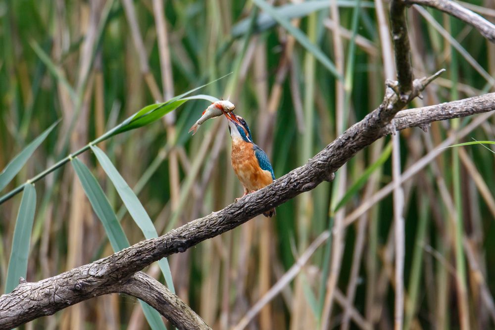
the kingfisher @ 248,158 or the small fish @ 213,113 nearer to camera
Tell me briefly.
The small fish, by the look of it.

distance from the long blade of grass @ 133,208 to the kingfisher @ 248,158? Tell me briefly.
28.9 cm

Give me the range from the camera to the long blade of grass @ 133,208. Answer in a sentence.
The camera is 94.6 cm from the long blade of grass @ 133,208.

